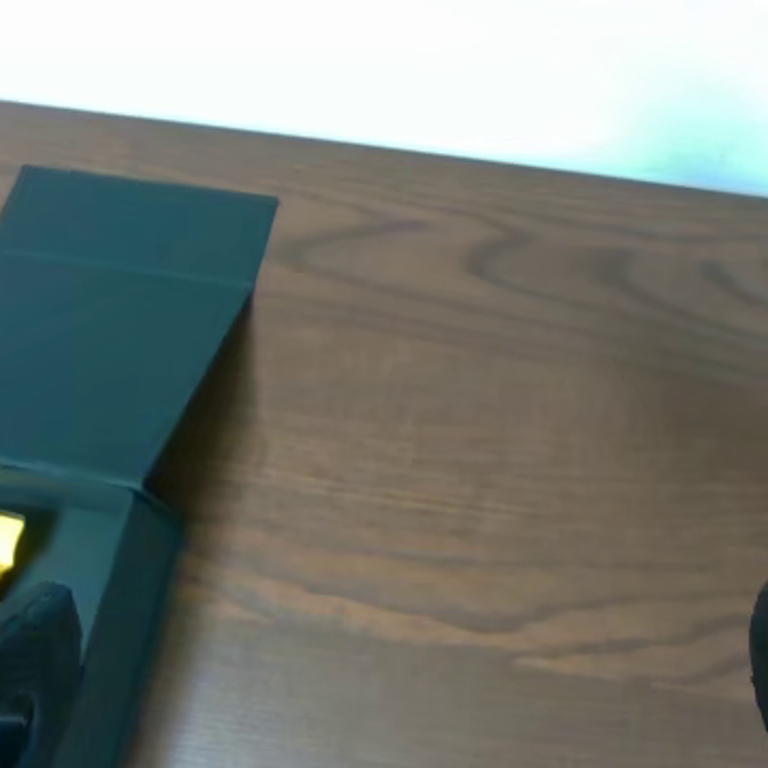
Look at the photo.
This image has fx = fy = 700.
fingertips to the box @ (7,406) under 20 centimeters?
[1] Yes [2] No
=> 2
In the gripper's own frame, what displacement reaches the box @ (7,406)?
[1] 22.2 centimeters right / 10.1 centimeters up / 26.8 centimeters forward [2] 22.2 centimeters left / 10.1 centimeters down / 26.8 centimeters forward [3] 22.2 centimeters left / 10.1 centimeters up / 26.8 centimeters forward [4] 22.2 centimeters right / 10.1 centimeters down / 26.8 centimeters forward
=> 2
